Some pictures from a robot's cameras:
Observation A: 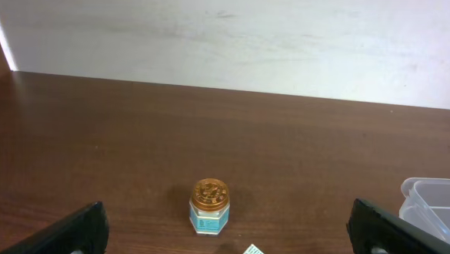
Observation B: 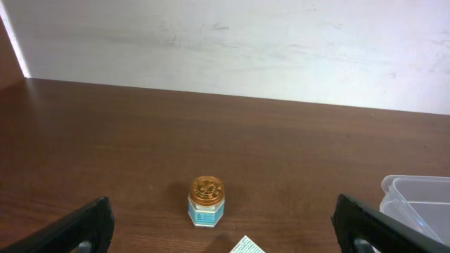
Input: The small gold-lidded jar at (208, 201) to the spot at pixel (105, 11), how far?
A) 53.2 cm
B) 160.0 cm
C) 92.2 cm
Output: A
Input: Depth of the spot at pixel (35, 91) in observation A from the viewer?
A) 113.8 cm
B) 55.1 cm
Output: B
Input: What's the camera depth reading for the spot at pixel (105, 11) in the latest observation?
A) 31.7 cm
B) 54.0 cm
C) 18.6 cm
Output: B
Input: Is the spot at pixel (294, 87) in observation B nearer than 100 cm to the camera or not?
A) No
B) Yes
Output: B
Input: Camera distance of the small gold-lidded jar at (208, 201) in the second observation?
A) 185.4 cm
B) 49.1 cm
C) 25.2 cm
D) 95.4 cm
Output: C
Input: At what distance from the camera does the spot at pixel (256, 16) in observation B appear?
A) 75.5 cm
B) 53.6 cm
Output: B
